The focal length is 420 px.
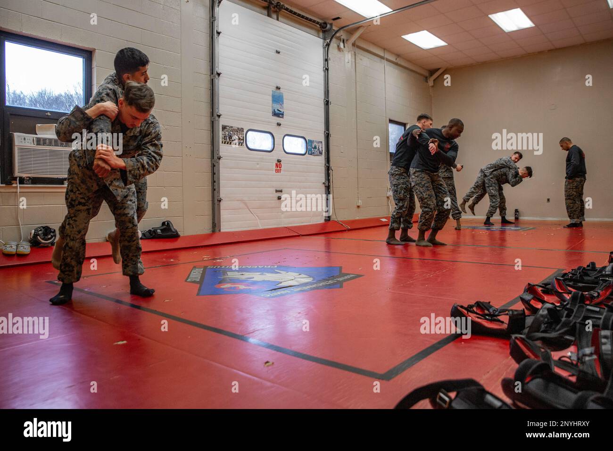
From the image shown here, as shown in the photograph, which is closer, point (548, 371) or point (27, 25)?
point (548, 371)

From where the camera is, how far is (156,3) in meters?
6.44

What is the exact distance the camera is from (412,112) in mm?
12867

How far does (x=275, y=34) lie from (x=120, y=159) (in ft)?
22.3

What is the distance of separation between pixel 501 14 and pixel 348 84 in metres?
3.70

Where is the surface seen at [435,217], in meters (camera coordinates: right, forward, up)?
(1.74, 5.68, 0.11)

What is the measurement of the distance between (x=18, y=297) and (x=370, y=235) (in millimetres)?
5922

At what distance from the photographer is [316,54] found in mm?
9406

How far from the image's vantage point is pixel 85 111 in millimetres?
2611

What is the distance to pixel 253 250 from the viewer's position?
5.84 meters

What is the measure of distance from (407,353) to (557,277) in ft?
5.64

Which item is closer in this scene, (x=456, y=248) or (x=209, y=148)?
(x=456, y=248)

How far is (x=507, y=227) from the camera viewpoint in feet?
30.6

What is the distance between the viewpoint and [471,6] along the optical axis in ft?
29.5

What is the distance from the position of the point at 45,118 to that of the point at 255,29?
167 inches

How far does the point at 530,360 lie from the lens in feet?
4.31

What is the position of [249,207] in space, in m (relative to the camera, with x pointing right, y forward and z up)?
(-1.06, 7.86, 0.34)

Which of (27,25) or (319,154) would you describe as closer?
(27,25)

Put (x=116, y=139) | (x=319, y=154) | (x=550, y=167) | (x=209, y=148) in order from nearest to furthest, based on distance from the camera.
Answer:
1. (x=116, y=139)
2. (x=209, y=148)
3. (x=319, y=154)
4. (x=550, y=167)

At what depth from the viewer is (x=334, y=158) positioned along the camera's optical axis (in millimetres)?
9859

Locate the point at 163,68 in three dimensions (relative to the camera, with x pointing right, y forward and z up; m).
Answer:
(-2.22, 6.55, 2.44)

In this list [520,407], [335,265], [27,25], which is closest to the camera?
[520,407]

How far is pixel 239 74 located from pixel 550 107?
8.88m
